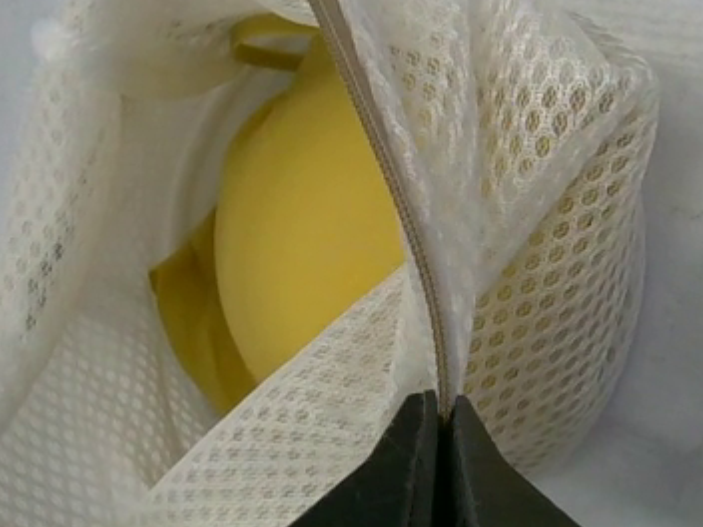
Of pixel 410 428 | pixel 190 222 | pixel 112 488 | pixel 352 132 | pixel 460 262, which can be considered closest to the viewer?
pixel 410 428

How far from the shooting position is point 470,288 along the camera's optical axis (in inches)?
5.60

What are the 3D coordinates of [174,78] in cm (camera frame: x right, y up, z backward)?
(-4.3, 4.6, -20.3)

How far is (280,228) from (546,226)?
0.073 metres

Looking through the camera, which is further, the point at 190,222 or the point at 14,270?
the point at 190,222

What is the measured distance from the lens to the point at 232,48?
207 mm

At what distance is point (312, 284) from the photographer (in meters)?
0.190

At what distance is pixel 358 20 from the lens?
0.145 m

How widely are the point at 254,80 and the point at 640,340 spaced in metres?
0.125

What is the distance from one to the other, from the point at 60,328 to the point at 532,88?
130mm

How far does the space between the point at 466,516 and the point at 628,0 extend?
155 mm

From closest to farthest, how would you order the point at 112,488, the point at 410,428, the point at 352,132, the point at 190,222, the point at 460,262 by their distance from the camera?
the point at 410,428, the point at 460,262, the point at 352,132, the point at 112,488, the point at 190,222

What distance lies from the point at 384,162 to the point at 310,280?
0.057m

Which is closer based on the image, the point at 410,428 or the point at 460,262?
the point at 410,428

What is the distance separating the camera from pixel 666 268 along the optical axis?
188mm

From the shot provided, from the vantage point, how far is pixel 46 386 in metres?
0.212

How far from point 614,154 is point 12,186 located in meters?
0.132

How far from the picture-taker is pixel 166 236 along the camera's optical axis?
0.233 metres

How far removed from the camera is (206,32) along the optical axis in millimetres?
196

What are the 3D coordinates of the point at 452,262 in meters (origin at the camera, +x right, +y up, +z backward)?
(0.018, 0.000, -0.140)

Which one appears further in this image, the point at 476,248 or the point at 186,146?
the point at 186,146

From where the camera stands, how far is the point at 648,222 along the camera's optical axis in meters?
0.191

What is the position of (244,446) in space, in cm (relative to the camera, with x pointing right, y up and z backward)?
(-2.3, -3.9, -17.1)
